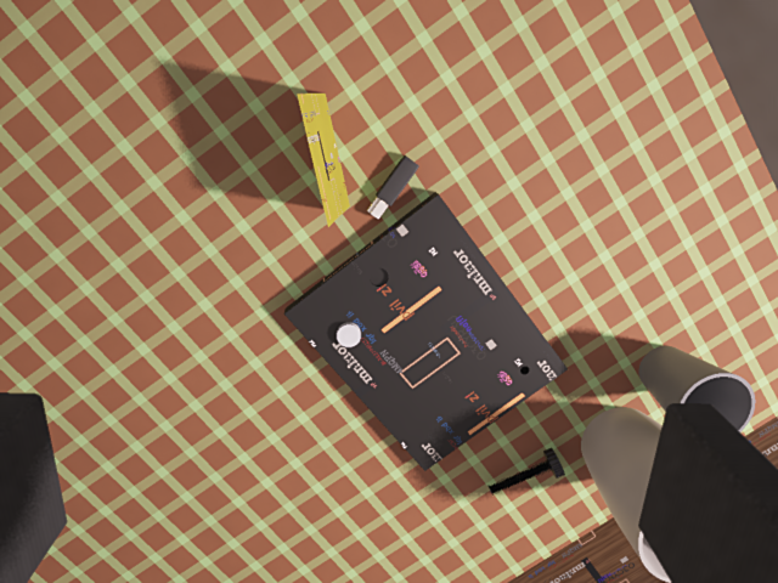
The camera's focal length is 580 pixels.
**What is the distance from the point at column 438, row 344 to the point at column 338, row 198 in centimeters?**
16.3 cm

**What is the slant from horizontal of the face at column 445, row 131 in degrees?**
0°

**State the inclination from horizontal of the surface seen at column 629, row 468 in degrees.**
88°

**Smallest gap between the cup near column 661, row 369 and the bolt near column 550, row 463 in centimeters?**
10.8 cm

